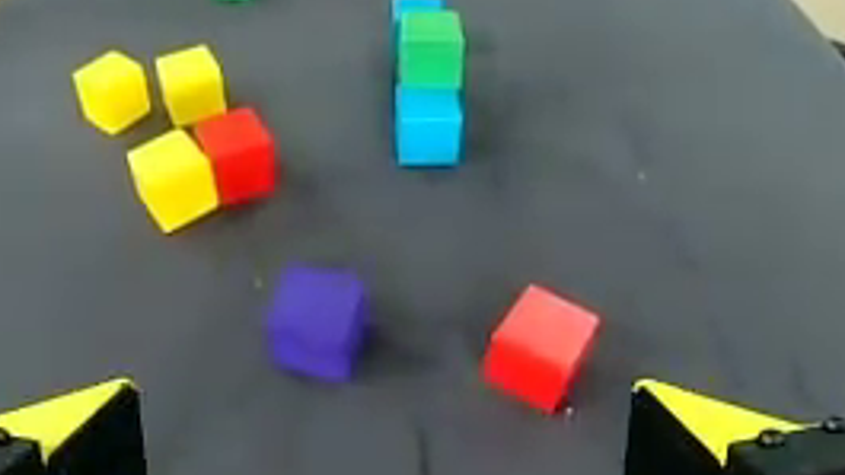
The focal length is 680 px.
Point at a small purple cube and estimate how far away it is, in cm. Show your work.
Position in the image: (320, 304)
Edge pixels: (268, 317), (366, 330)
Size in the image = √((366 − 268)² + (330 − 317)²) = 99 px
Physical size ≈ 3.5 cm
Depth = focal length × physical size / size in the image = 680 × 3.5 / 99 = 24.0 cm
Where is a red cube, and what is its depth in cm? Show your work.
Position in the image: (540, 345)
Edge pixels: (497, 326), (580, 368)
Size in the image = √((580 − 497)² + (368 − 326)²) = 93 px
Physical size ≈ 3.2 cm
Depth = focal length × physical size / size in the image = 680 × 3.2 / 93 = 23.4 cm
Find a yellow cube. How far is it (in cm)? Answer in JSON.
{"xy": [173, 176], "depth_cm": 28.5}
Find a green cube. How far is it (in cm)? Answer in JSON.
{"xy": [428, 33], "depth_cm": 32.1}
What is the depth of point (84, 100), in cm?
34.4
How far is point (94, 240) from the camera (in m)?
0.289
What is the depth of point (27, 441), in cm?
7.3
